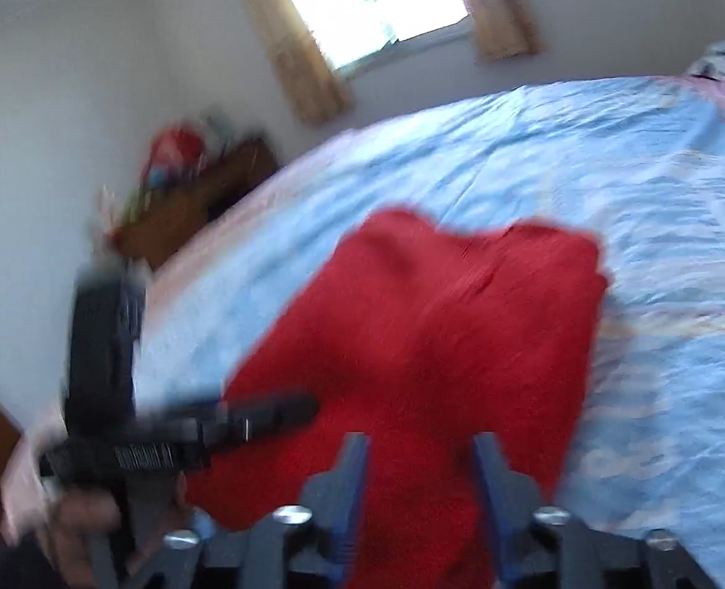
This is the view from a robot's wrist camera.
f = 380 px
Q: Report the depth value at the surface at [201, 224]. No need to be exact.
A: 2.0 m
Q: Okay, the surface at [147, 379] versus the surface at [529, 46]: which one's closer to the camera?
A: The surface at [147, 379]
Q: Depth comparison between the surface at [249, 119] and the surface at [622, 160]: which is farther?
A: The surface at [249, 119]
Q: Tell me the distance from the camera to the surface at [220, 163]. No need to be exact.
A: 2.1 m
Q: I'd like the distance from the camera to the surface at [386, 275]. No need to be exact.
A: 0.2 m
